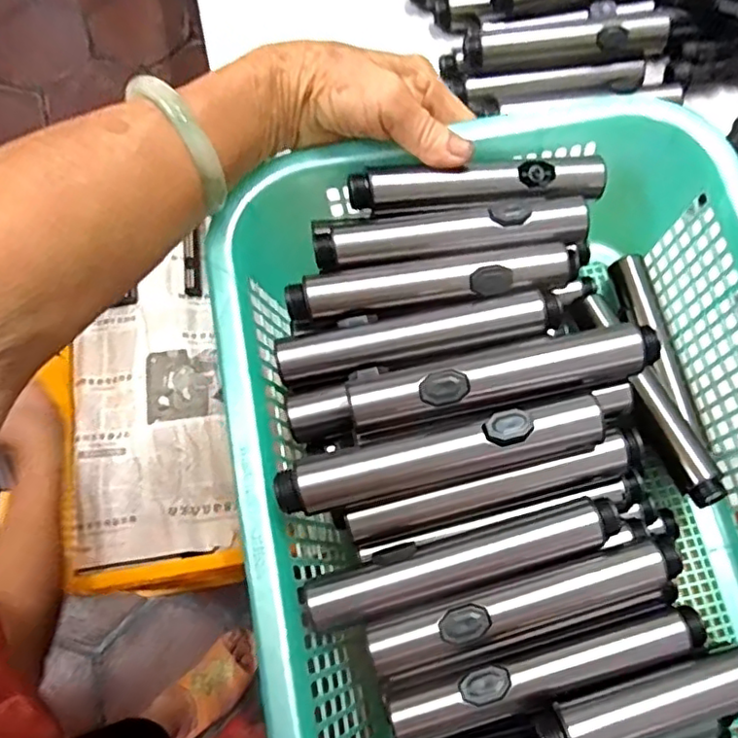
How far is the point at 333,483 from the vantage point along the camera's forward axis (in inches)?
10.42

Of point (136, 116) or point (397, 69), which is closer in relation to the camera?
point (136, 116)

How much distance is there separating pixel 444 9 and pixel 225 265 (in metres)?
0.318

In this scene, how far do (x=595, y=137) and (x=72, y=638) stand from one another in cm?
108.4

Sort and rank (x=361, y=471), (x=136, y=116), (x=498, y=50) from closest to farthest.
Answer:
(x=361, y=471)
(x=136, y=116)
(x=498, y=50)

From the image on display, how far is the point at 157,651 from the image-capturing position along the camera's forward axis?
3.342ft

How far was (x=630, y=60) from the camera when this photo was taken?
457 millimetres

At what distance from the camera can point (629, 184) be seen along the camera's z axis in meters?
0.378

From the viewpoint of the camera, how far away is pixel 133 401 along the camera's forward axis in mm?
945

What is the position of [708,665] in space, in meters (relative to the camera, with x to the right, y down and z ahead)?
(0.153, 0.134, 0.234)

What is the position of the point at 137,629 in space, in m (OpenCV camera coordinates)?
(-0.387, 0.448, 1.027)

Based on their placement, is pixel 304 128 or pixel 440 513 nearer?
pixel 440 513

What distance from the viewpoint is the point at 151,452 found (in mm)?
914

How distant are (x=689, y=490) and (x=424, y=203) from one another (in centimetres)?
22.4

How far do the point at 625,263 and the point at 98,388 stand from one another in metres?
0.815

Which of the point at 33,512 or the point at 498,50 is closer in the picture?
the point at 498,50

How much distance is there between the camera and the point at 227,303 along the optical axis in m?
0.326

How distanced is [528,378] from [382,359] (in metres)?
0.080

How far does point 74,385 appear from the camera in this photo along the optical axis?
0.967 metres

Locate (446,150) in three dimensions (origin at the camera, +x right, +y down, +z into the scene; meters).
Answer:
(0.045, -0.117, 0.334)

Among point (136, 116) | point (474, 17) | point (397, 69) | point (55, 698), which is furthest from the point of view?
point (55, 698)

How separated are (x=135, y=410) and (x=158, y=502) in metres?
0.147

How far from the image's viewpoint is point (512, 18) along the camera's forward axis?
47.9 centimetres
